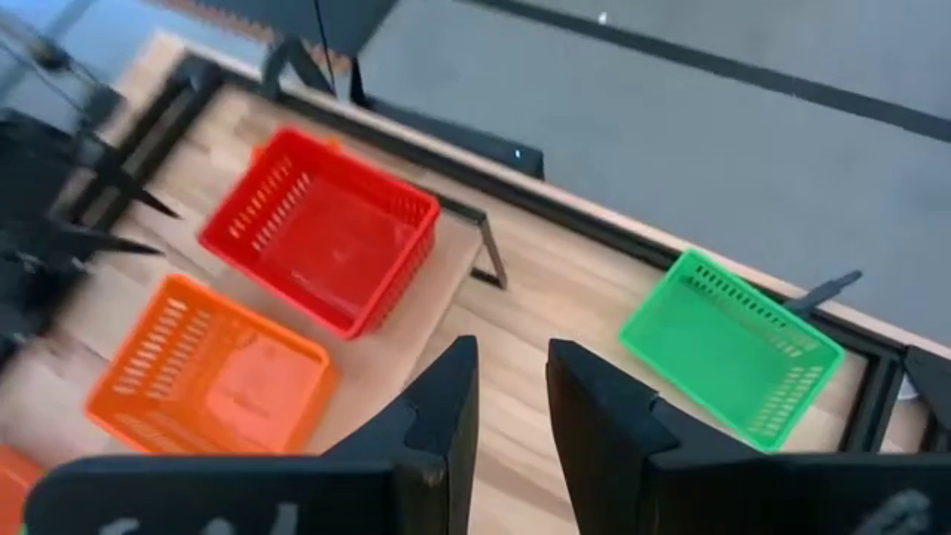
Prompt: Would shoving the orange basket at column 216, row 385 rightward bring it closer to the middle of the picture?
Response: Yes.

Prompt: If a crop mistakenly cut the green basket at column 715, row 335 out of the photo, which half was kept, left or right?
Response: Left.

